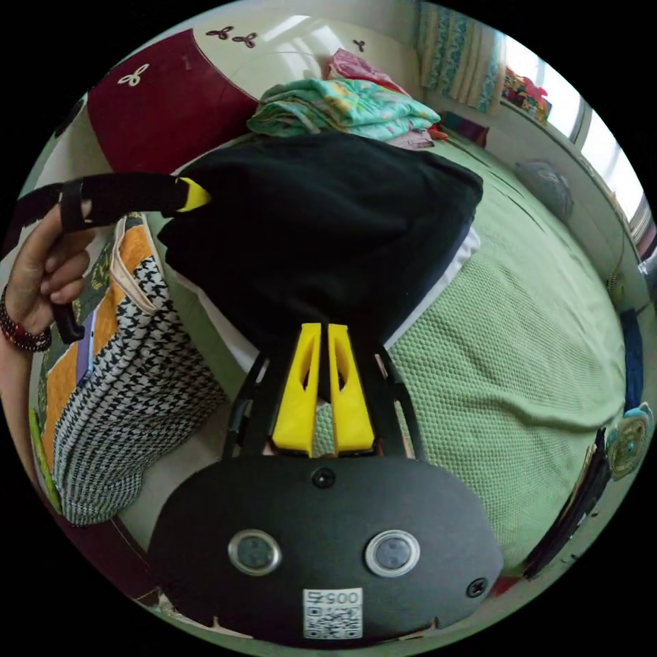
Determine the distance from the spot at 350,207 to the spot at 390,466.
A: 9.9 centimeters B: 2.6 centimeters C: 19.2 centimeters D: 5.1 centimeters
C: 19.2 centimeters
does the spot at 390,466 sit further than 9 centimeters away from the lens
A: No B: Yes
A: No
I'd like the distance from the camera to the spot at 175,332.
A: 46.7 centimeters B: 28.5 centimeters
B: 28.5 centimeters
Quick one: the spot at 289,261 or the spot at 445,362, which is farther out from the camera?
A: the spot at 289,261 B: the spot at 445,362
B: the spot at 445,362
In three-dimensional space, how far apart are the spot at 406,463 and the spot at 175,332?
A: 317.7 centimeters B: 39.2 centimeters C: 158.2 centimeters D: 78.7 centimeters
B: 39.2 centimeters
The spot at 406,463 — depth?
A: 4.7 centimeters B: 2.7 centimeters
A: 4.7 centimeters
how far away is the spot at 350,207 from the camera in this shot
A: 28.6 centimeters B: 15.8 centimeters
B: 15.8 centimeters
